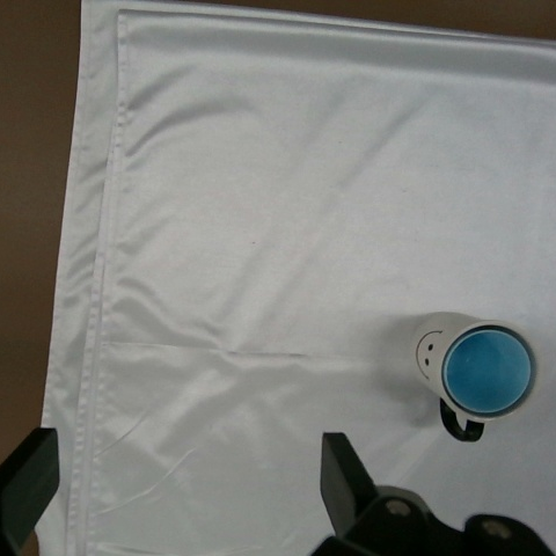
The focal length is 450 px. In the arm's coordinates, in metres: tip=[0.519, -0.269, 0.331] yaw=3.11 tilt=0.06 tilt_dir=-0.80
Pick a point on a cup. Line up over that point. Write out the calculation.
Cup: at (488, 372)
Where the gripper would land: (222, 324)
Error right in the image ≈ 0.246 m
Error up in the image ≈ -0.036 m
Image right, in the arm's axes = (cos(yaw), sin(yaw)) = (cos(3.11), sin(3.11)) = (-1.000, 0.032)
Image up, in the arm's axes = (-sin(yaw), cos(yaw)) = (-0.032, -1.000)
Move = error right × image right + error up × image up = 0.246 × (-1.000, 0.032) + (-0.036) × (-0.032, -1.000) = (-0.245, 0.044) m
Goal = tip + move = (0.519, -0.269) + (-0.245, 0.044) = (0.274, -0.225) m
Distance to move = √((-0.245)² + 0.044²) = 0.249 m
Already lined up (within 0.02 m)? 0.249 ≥ 0.02, so no
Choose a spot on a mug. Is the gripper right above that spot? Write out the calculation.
Mug: at (430, 342)
Where the gripper would land: (222, 324)
Error right in the image ≈ 0.207 m
Error up in the image ≈ -0.013 m
Image right, in the arm's axes = (cos(yaw), sin(yaw)) = (cos(3.11), sin(3.11)) = (-1.000, 0.032)
Image up, in the arm's axes = (-sin(yaw), cos(yaw)) = (-0.032, -1.000)
Move = error right × image right + error up × image up = 0.207 × (-1.000, 0.032) + (-0.013) × (-0.032, -1.000) = (-0.207, 0.020) m
Goal = tip + move = (0.519, -0.269) + (-0.207, 0.020) = (0.312, -0.249) m
Distance to move = √((-0.207)² + 0.020²) = 0.208 m
Lined up (within 0.02 m)? 0.208 ≥ 0.02, so no
